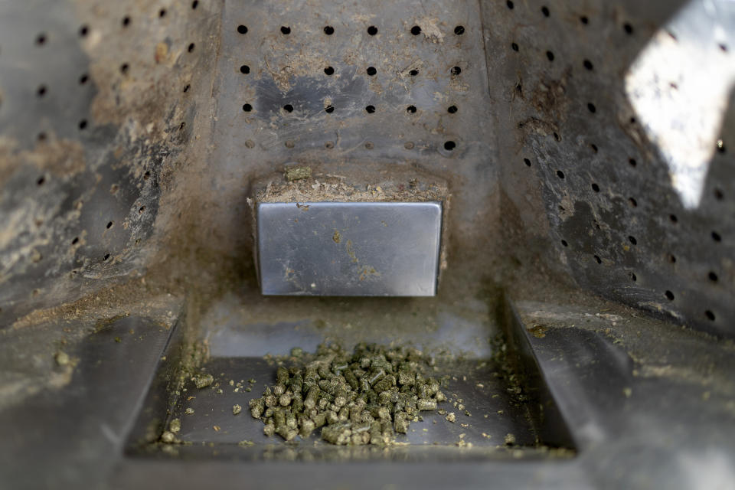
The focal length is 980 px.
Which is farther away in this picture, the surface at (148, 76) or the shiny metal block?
shiny metal block

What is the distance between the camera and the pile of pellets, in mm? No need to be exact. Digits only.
551

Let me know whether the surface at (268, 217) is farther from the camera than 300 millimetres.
yes

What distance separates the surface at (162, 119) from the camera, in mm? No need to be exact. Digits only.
516

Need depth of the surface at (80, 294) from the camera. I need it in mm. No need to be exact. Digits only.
543

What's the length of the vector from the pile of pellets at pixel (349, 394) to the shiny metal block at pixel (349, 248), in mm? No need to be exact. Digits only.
83

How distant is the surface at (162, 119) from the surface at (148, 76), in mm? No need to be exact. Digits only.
31

